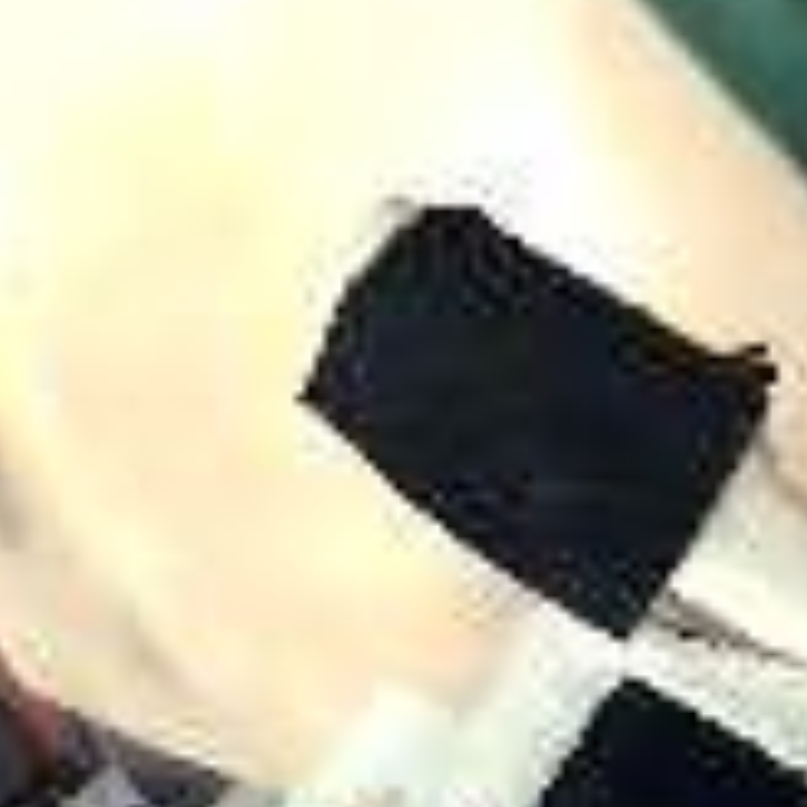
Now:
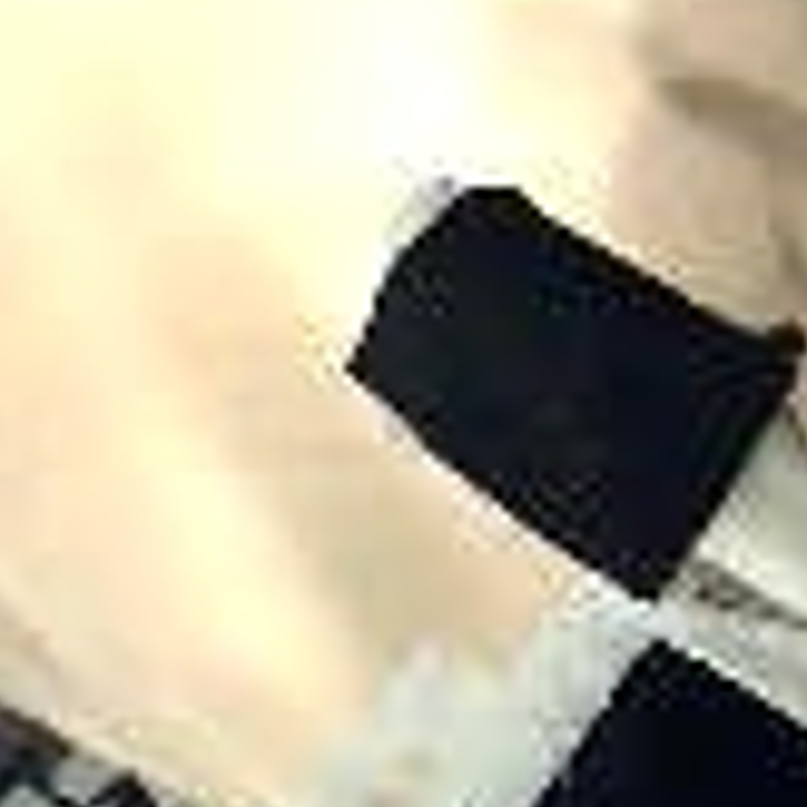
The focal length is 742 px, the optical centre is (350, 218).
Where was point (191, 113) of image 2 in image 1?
[364, 159]
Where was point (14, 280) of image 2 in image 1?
[205, 267]
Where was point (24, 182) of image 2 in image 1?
[232, 197]
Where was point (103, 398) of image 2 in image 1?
[258, 354]
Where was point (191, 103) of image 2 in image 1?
[365, 153]
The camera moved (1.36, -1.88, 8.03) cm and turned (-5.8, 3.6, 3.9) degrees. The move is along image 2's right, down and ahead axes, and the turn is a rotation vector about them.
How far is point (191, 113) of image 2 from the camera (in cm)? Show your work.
In image 1: (364, 159)
Lens distortion: small
Corrected for the turn = (364, 159) rotated by (5.8, -3.6, -3.9) degrees = (311, 83)
Parallax in x = 311 − 191 = 120 px
Pixels from centre = 311 − 350 = -39 px
Depth = (focal length × move right − pixels from centre × move ahead) / parallax = (742 × 1.36 − (-39) × 8.03) / 120 = (1009.12 − (-313.17)) / 120 = 1322.29 / 120 = 11.0 cm
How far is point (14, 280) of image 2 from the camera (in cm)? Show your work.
In image 1: (205, 267)
Lens distortion: too large to triangulate
Depth ≈ 16.1 cm
